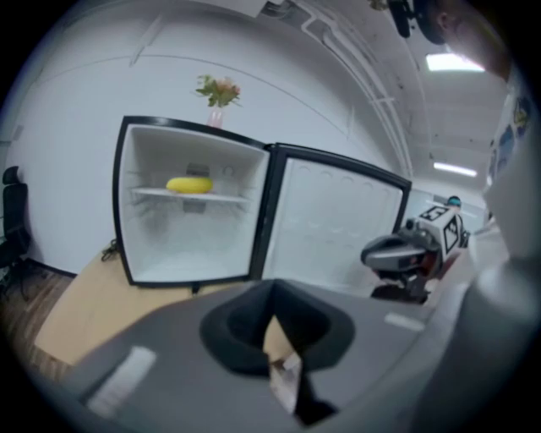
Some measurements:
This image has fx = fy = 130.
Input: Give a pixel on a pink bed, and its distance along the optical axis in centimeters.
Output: I don't see a pink bed.
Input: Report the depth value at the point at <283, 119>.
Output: About 99.8 centimeters.
